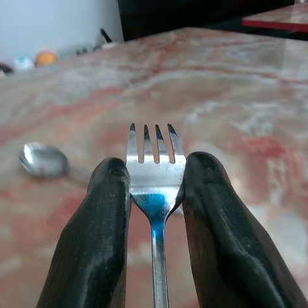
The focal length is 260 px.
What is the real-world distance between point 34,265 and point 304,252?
0.600 feet

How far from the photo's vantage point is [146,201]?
0.098 metres

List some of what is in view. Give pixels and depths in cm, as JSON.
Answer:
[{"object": "fork", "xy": [153, 166], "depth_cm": 10.5}]

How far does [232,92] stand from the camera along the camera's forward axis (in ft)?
1.256

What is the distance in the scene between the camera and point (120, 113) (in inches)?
14.65

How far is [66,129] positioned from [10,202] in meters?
0.139

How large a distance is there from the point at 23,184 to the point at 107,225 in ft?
0.770

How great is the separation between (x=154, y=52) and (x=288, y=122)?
17.09 inches

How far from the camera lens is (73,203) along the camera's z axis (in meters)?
0.231

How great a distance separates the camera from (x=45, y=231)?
0.207 m

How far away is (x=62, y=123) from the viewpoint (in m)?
0.370

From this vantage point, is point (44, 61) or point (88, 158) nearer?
point (88, 158)

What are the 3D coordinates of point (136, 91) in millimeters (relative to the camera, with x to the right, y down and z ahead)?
(-29, -106, 436)

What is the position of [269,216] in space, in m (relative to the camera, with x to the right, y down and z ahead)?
(0.084, 0.046, 0.195)

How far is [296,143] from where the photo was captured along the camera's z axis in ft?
0.862

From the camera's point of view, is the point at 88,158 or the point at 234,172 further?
the point at 88,158

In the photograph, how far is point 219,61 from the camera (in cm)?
50.7

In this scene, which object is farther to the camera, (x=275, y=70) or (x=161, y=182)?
(x=275, y=70)
